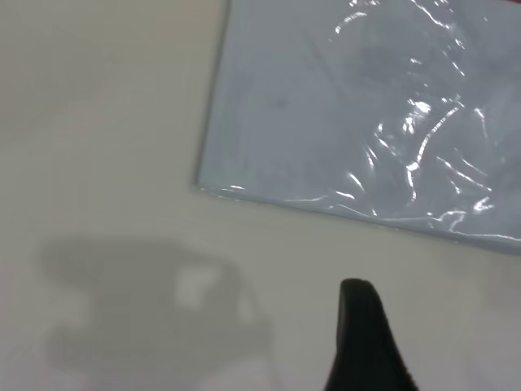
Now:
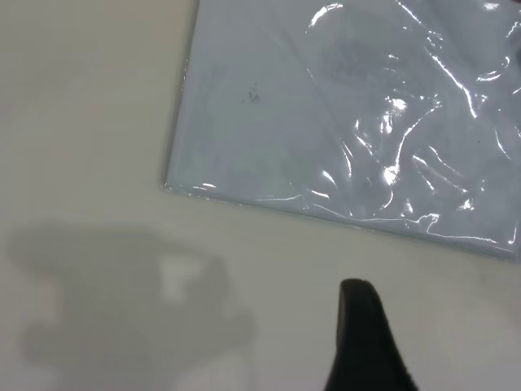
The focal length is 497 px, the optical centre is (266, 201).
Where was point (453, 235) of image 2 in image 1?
[476, 234]
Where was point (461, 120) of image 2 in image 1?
[483, 121]
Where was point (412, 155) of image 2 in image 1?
[435, 156]
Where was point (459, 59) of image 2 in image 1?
[481, 60]
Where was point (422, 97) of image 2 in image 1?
[444, 99]
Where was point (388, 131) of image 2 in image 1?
[411, 132]
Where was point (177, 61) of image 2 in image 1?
[207, 70]
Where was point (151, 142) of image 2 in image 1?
[184, 147]
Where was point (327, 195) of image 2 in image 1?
[352, 196]
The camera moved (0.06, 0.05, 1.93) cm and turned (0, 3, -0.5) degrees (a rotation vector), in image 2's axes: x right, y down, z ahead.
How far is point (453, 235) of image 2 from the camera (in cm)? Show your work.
Match in image 1: (476, 234)
Lens distortion: small
Corrected for the turn = (476, 234) rotated by (0, -3, 0.5) degrees = (446, 235)
Parallax in x = 446 − 453 = -7 px, too small to triangulate
Depth ≈ 42.2 cm
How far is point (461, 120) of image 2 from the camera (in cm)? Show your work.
Match in image 1: (483, 121)
Lens distortion: small
Corrected for the turn = (483, 121) rotated by (0, -3, 0.5) degrees = (453, 124)
Parallax in x = 453 − 461 = -8 px, too small to triangulate
Depth ≈ 43.5 cm
